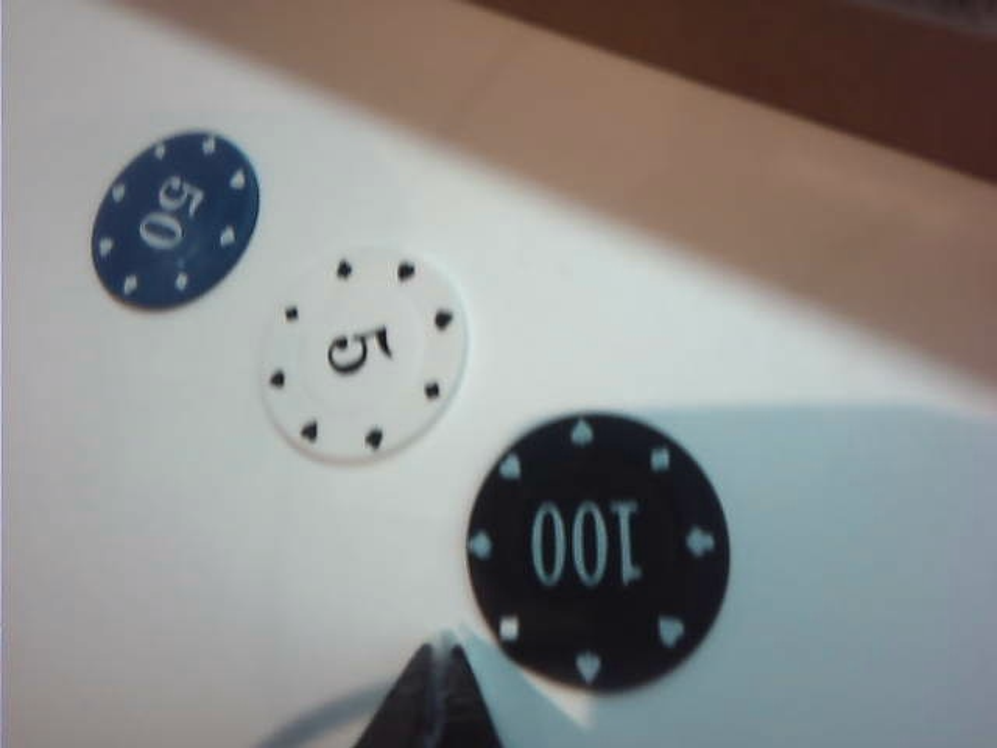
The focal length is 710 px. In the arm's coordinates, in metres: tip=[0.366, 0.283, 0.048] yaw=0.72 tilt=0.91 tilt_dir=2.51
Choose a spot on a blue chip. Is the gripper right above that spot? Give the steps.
Blue chip: at (175, 222)
Spot straight below the gripper: (468, 645)
Offset right in the image: about -0.065 m
Offset up in the image: about 0.078 m
Image right, in the arm's axes = (cos(yaw), sin(yaw)) = (cos(0.72), sin(0.72)) = (0.752, 0.659)
Image up, in the arm's axes = (-sin(yaw), cos(yaw)) = (-0.659, 0.752)
Move = offset right * image right + offset up * image up = -0.065 * (0.752, 0.659) + 0.078 * (-0.659, 0.752) = (-0.100, 0.016) m
Goal = tip + move = (0.366, 0.283) + (-0.100, 0.016) = (0.266, 0.299) m
Distance to move = sqrt((-0.100)^2 + 0.016^2) = 0.101 m
Lined up (within 0.02 m)? 0.101 >= 0.02, so no
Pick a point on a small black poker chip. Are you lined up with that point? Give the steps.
Small black poker chip: at (600, 552)
Spot straight below the gripper: (468, 645)
Offset right in the image: about 0.020 m
Offset up in the image: about 0.013 m
Image right, in the arm's axes = (cos(yaw), sin(yaw)) = (cos(0.72), sin(0.72)) = (0.752, 0.659)
Image up, in the arm's axes = (-sin(yaw), cos(yaw)) = (-0.659, 0.752)
Move = offset right * image right + offset up * image up = 0.020 * (0.752, 0.659) + 0.013 * (-0.659, 0.752) = (0.006, 0.023) m
Goal = tip + move = (0.366, 0.283) + (0.006, 0.023) = (0.372, 0.306) m
Distance to move = sqrt(0.006^2 + 0.023^2) = 0.024 m
Lined up (within 0.02 m)? 0.024 >= 0.02, so no
